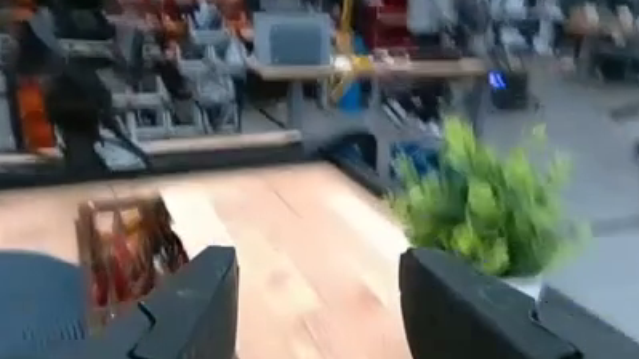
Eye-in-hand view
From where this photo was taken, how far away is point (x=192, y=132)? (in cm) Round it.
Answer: 229
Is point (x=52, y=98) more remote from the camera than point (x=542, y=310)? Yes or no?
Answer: yes
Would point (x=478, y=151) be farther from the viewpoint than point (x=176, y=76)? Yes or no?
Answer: no
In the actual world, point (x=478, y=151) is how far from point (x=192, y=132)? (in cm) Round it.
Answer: 208
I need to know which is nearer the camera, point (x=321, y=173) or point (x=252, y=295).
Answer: point (x=252, y=295)
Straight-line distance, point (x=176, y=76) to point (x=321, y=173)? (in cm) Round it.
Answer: 165
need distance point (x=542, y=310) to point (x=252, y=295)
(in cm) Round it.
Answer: 39
